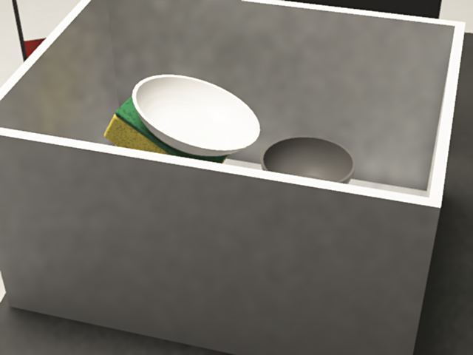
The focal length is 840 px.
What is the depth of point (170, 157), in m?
0.68
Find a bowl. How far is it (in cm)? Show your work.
Position in the image: (309, 159)
Opposite edges: (264, 149), (355, 164)
Size in pixels = sqrt((355 - 264)**2 + (164 - 149)**2) = 92 px
True size ~ 10.1 cm
Distance from the camera = focal length * true size / size in pixels = 840 * 10.1 / 92 = 92.2 cm
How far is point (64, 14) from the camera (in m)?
2.78
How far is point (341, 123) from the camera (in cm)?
95.7
